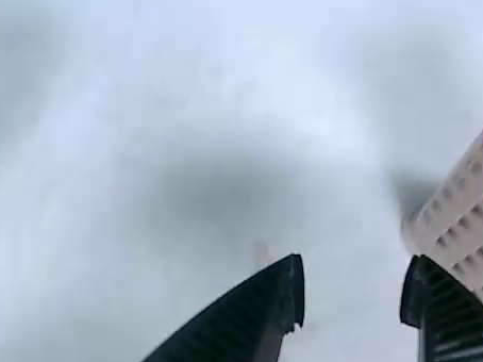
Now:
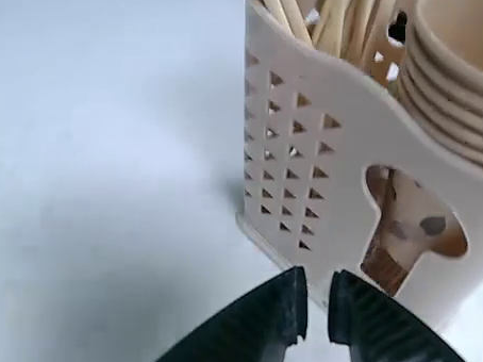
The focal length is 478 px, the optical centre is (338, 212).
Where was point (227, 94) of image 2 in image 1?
[424, 88]
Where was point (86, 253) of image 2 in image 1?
[259, 252]
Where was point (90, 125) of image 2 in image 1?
[283, 102]
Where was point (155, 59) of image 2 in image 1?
[358, 30]
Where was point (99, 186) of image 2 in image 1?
[281, 178]
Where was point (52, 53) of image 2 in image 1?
[258, 6]
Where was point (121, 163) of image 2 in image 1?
[306, 154]
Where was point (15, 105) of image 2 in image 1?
[216, 65]
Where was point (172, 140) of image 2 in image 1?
[359, 136]
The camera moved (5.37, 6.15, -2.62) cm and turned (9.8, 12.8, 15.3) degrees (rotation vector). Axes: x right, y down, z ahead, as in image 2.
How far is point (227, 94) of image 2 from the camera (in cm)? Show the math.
Same point in image 1: (424, 88)
Lens distortion: small
Corrected for the turn = (424, 88) rotated by (-9.8, -12.8, -15.3) degrees = (293, 169)
Disparity in y = 169 - 94 = 75 px
Pixels from centre = 169 - 212 = -43 px
Depth = (focal length * move down - pixels from centre * move ahead) / disparity = (478 * 6.15 - (-43) * (-2.62)) / 75 = (2939.7 - 112.66) / 75 = 2827.04 / 75 = 37.7 cm
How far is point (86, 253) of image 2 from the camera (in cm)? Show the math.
Same point in image 1: (259, 252)
Lens distortion: small
Corrected for the turn = (259, 252) rotated by (-9.8, -12.8, -15.3) degrees = (166, 378)
Disparity in y = 378 - 253 = 125 px
Pixels from centre = 378 - 212 = 166 px
Depth = (focal length * move down - pixels from centre * move ahead) / disparity = (478 * 6.15 - 166 * (-2.62)) / 125 = (2939.7 - (-434.92)) / 125 = 3374.62 / 125 = 27.0 cm
